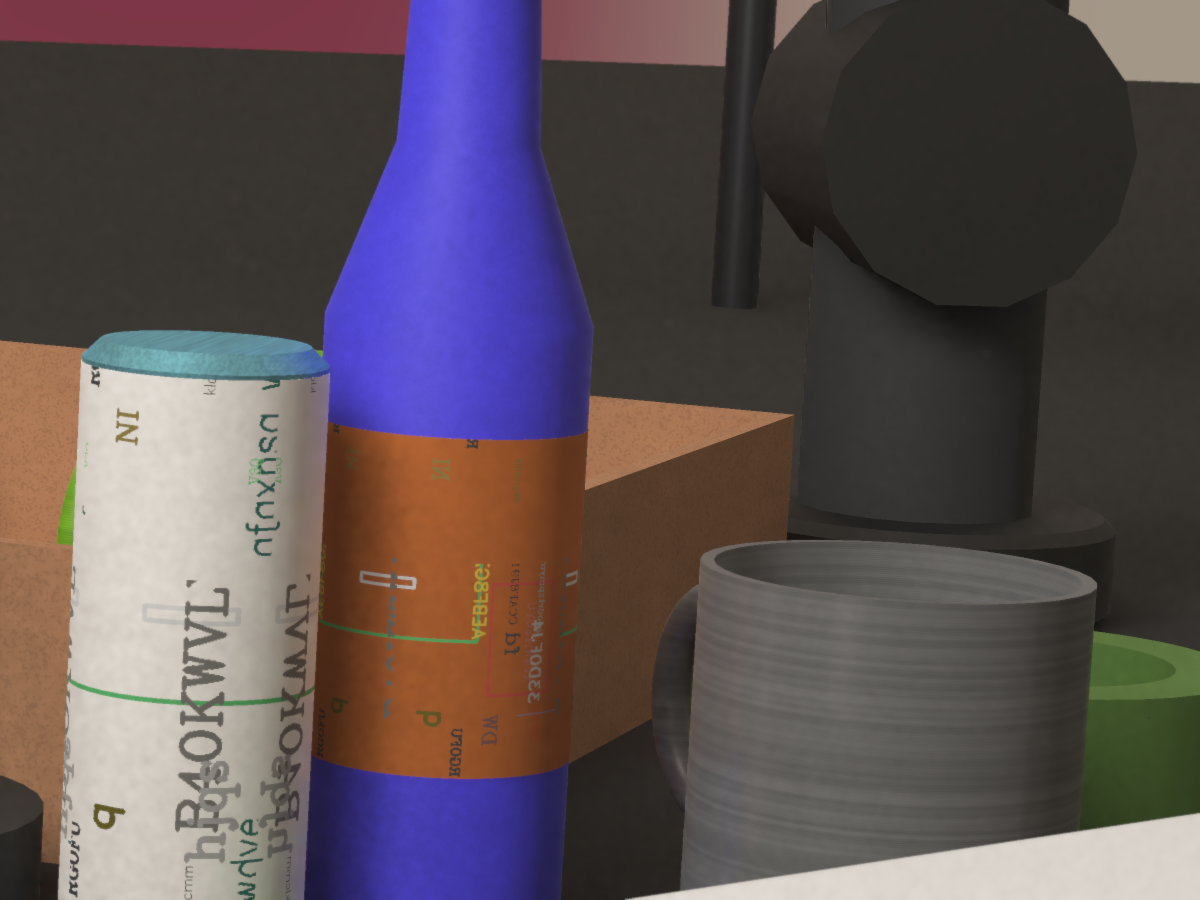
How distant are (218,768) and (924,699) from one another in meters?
0.150

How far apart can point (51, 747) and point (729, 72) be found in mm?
1564

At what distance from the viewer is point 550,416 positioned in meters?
0.953

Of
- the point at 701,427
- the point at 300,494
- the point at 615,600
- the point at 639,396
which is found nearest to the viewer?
the point at 300,494

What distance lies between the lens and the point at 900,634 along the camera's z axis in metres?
0.926

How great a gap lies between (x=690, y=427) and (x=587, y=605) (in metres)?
0.205

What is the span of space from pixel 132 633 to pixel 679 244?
83.38 inches

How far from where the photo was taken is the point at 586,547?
1.179m

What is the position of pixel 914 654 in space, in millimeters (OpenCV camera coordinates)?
(67, 43, 926)

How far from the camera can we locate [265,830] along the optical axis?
92.5 centimetres

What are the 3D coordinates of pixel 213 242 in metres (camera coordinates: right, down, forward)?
(-0.249, -0.134, 2.811)

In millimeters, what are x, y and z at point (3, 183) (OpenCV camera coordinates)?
(-441, -197, 3226)

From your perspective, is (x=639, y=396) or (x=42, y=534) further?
(x=639, y=396)

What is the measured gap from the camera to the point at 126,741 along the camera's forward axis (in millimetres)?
918

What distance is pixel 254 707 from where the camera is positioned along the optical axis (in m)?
0.919

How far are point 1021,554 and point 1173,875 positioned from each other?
2.967 ft

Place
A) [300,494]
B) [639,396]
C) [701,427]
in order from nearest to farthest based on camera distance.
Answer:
[300,494] → [701,427] → [639,396]

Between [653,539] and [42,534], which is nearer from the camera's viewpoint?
[653,539]

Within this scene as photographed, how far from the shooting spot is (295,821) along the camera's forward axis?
0.934 meters

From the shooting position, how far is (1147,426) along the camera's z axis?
2.071 metres

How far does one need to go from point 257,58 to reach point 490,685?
15.989 ft

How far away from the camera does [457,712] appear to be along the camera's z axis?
953 mm
